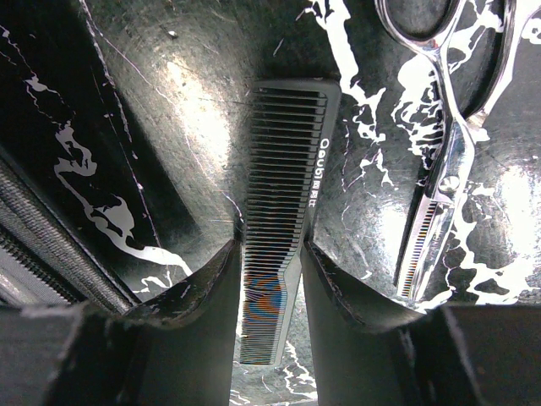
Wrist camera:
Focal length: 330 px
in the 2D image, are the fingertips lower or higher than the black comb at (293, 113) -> In the 2D image, the fingertips appear lower than the black comb at (293, 113).
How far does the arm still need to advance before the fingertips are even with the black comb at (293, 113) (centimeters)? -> Around 1.6 cm to go.
